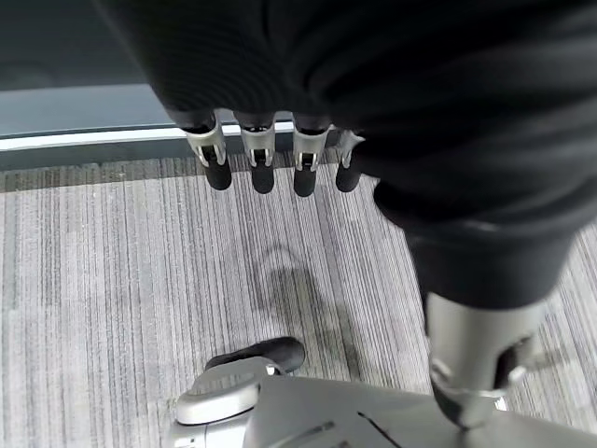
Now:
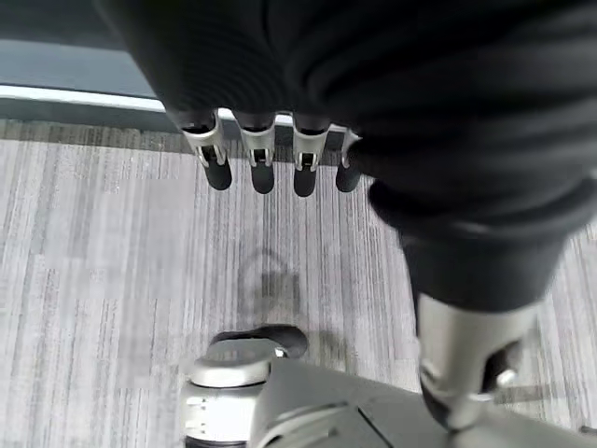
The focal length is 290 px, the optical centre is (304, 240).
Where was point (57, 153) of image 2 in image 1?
[16, 201]
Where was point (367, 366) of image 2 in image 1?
[370, 363]
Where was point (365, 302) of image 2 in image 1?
[358, 299]
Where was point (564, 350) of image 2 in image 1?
[568, 311]
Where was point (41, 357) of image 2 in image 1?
[32, 415]
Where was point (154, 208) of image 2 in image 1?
[124, 241]
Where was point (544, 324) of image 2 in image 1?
hidden
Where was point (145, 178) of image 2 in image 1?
[111, 212]
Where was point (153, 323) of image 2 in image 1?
[142, 359]
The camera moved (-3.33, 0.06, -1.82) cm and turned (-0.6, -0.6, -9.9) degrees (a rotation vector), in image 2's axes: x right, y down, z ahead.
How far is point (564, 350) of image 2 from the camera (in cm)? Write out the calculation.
In image 1: (568, 311)
Lens distortion: small
Without the rotation = (568, 311) rotated by (0.6, 0.6, 9.9) degrees = (557, 353)
Disparity in x = 557 - 564 = -7 px, too small to triangulate
Estimated depth: about 71.4 cm
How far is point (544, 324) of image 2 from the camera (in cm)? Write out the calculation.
In image 1: hidden, so can't triangulate
Estimated depth: about 71.4 cm
